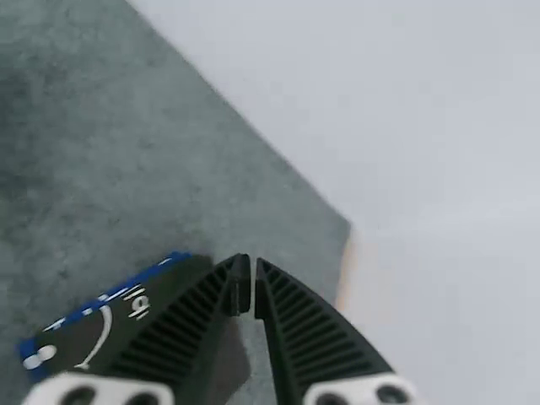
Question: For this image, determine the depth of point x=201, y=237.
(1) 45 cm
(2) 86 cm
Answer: (1) 45 cm

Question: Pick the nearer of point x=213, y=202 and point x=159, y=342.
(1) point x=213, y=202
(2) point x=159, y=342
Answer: (2) point x=159, y=342

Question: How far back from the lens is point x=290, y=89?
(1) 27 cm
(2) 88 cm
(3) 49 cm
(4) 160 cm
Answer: (3) 49 cm

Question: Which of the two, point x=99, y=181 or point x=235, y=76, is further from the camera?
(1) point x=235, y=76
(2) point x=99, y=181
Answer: (1) point x=235, y=76

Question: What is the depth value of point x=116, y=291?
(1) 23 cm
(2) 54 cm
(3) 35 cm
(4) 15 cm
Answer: (3) 35 cm

